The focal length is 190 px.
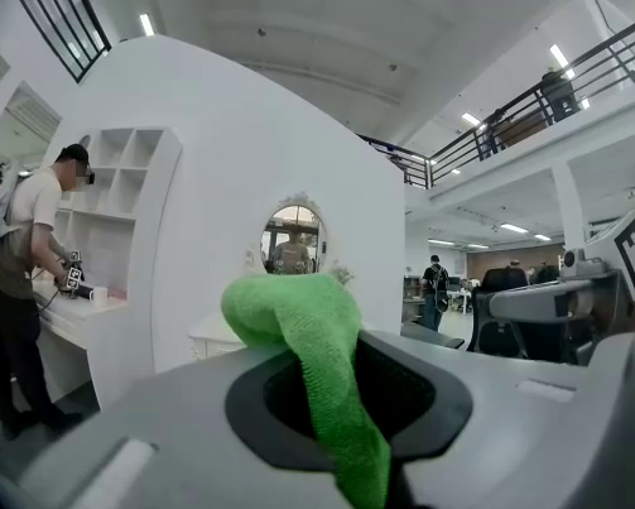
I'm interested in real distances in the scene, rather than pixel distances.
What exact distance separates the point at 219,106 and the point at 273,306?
2.028 meters

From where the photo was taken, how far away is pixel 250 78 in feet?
4.635

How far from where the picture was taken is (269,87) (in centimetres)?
144.9

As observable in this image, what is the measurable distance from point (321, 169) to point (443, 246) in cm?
600.8

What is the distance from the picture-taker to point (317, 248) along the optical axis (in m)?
1.465

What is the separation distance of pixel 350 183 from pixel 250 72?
158.0 cm

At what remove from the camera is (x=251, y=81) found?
1.416 meters

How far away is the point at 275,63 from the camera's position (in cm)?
351.8

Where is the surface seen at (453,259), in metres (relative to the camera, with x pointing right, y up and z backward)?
(4.824, -0.264, -5.780)

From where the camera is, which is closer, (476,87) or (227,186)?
(227,186)

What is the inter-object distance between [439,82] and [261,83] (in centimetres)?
411.8

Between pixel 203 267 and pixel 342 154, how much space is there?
4.728 feet

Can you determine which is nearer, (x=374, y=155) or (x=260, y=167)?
(x=260, y=167)

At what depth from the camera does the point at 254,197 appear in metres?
1.371

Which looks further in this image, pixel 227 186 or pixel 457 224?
pixel 457 224

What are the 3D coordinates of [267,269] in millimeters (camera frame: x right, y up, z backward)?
(-361, -110, -1361)

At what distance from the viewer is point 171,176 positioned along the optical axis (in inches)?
49.08

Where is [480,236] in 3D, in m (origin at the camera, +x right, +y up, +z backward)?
(5.395, 0.495, -4.990)

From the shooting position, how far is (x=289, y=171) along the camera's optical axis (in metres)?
1.433

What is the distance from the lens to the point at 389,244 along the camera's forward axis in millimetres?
1576

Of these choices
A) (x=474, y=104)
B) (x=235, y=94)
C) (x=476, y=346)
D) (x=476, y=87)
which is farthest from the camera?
(x=474, y=104)

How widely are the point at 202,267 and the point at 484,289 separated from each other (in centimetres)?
220.6

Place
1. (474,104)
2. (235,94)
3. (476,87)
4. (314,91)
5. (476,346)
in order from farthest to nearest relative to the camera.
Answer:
(314,91) → (474,104) → (476,87) → (235,94) → (476,346)
